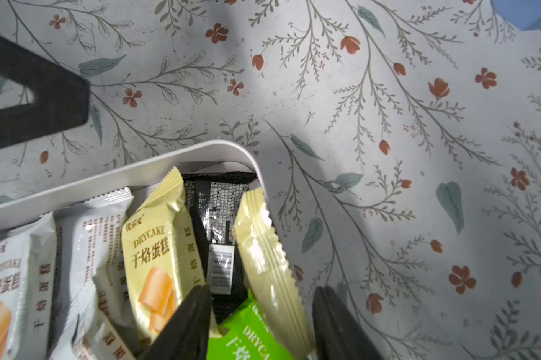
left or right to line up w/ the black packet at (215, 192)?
Should be left.
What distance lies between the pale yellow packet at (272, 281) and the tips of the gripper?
Estimated at 0.6 cm.
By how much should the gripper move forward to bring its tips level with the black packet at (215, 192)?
Something like 6.4 cm.
